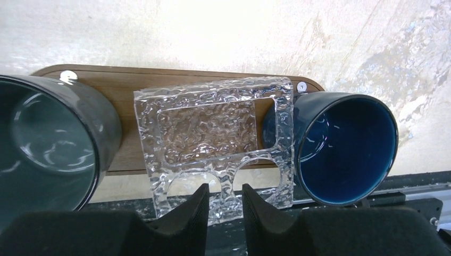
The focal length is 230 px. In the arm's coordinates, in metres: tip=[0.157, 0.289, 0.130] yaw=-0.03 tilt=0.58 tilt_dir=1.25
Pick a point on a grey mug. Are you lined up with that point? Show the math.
Grey mug: at (48, 144)
Where the gripper would land: (222, 180)
Error right in the image ≈ -0.138 m
Error up in the image ≈ 0.017 m
Image right, in the arm's axes = (cos(yaw), sin(yaw)) = (cos(-0.03), sin(-0.03)) = (1.000, -0.030)
Image up, in the arm's axes = (-sin(yaw), cos(yaw)) = (0.030, 1.000)
Move = error right × image right + error up × image up = -0.138 × (1.000, -0.030) + 0.017 × (0.030, 1.000) = (-0.137, 0.021) m
Goal = tip + move = (0.157, 0.289) + (-0.137, 0.021) = (0.020, 0.310) m
Distance to move = √((-0.137)² + 0.021²) = 0.139 m
Lined up (within 0.02 m)? 0.139 ≥ 0.02, so no
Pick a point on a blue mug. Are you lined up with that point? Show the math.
Blue mug: at (346, 146)
Where the gripper would land: (222, 180)
Error right in the image ≈ 0.130 m
Error up in the image ≈ 0.007 m
Image right, in the arm's axes = (cos(yaw), sin(yaw)) = (cos(-0.03), sin(-0.03)) = (1.000, -0.030)
Image up, in the arm's axes = (-sin(yaw), cos(yaw)) = (0.030, 1.000)
Move = error right × image right + error up × image up = 0.130 × (1.000, -0.030) + 0.007 × (0.030, 1.000) = (0.130, 0.003) m
Goal = tip + move = (0.157, 0.289) + (0.130, 0.003) = (0.287, 0.292) m
Distance to move = √(0.130² + 0.003²) = 0.130 m
Lined up (within 0.02 m)? 0.130 ≥ 0.02, so no
